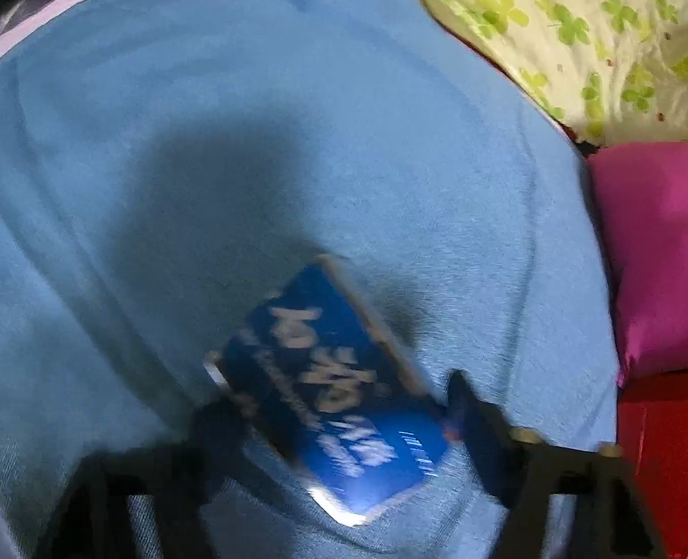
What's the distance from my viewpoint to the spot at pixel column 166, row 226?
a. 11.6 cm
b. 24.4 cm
a. 11.6 cm
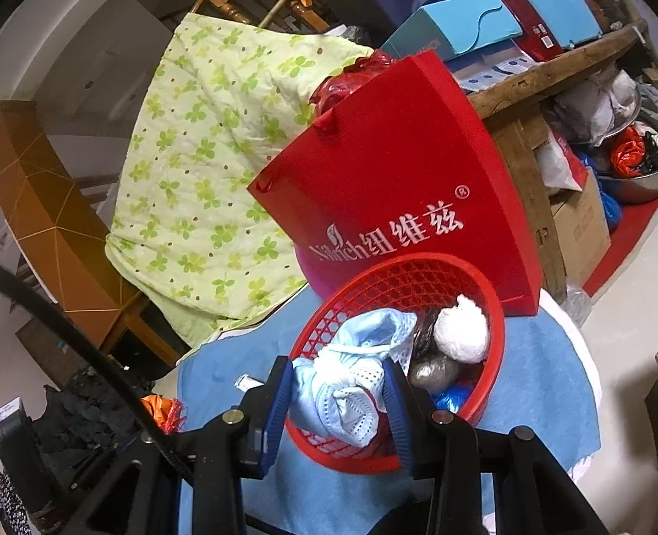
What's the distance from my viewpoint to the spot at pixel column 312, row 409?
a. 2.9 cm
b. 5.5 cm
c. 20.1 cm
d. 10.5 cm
d. 10.5 cm
